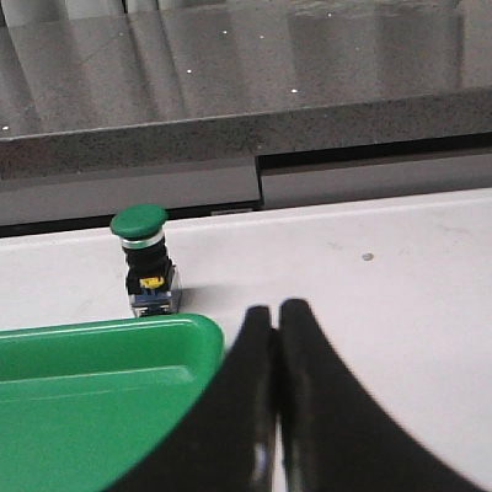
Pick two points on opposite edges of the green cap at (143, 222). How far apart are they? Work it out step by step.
True span ≈ 3.6 cm
Opposite edges: (111, 222), (164, 222)
Span in pixels = 164 - 111 = 53 px
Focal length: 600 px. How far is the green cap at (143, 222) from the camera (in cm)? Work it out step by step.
Distance from the camera = focal length × true span / span in pixels = 600 × 3.6 / 53 = 40.8 cm
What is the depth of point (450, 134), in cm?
52.1
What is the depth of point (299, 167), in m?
0.557
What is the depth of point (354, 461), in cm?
6.5
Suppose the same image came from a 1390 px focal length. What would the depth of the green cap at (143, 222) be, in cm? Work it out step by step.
Distance from the camera = focal length × true span / span in pixels = 1390 × 3.6 / 53 = 94.4 cm
